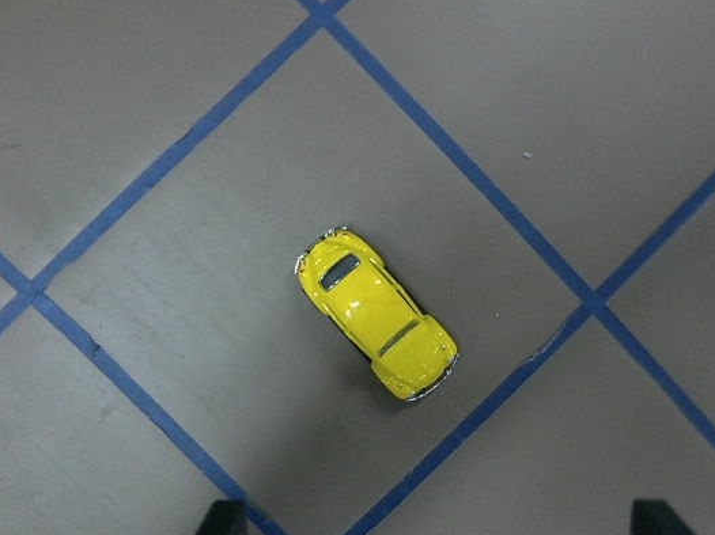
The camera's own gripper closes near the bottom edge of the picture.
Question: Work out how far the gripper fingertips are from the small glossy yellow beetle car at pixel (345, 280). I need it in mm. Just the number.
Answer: 205

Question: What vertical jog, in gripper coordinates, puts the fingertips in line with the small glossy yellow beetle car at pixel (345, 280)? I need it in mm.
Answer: up: 41

